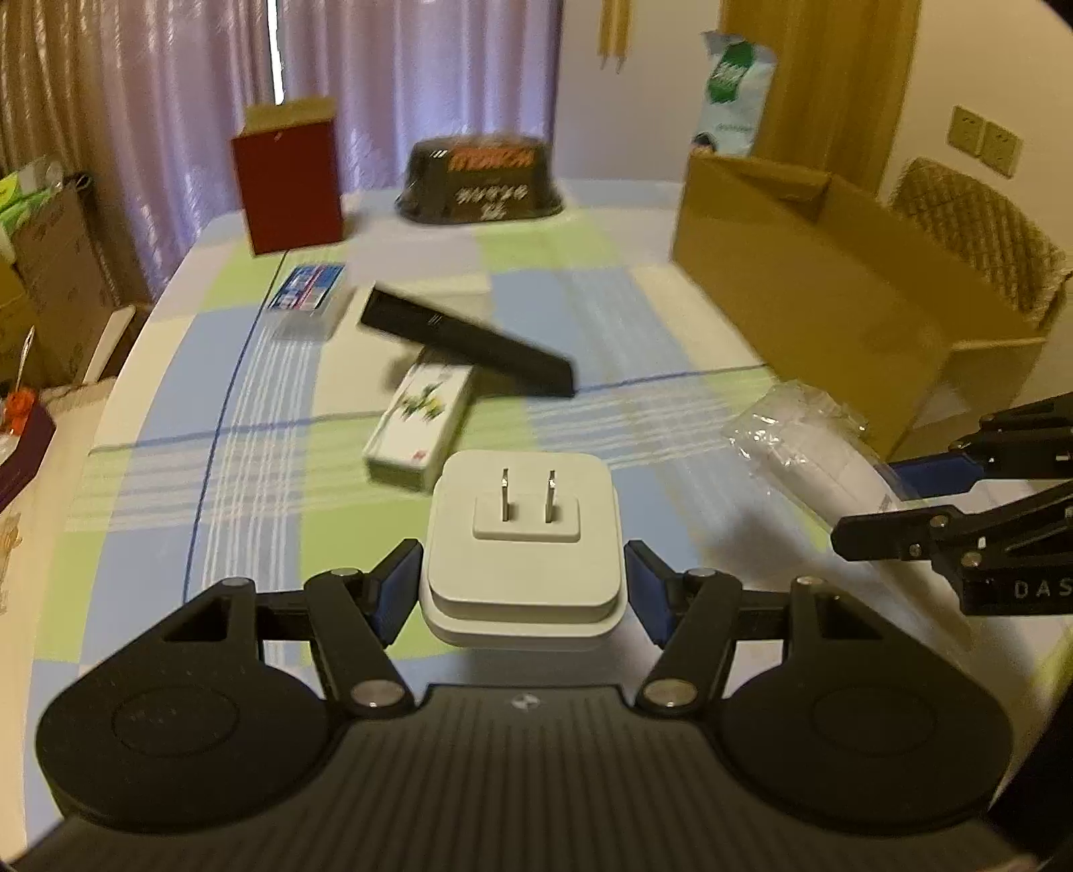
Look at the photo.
Would you say the cardboard box near <851, 304> or the white plug adapter near <523, 543> is farther from the camera?
the cardboard box
Before the grasp: does the white plug adapter near <523, 543> fit within a 26 mm grip aperture? Reply YES or NO.
NO
